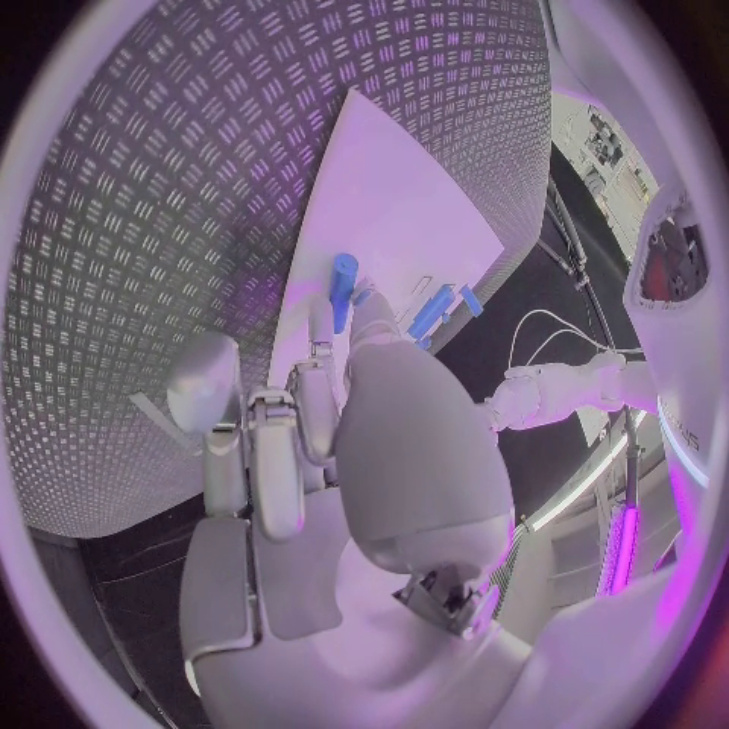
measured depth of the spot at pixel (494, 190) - 148 mm.
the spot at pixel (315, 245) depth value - 96 mm.
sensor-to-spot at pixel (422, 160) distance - 88 mm.
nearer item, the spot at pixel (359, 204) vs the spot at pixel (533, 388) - The spot at pixel (359, 204).
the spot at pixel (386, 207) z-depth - 102 mm.
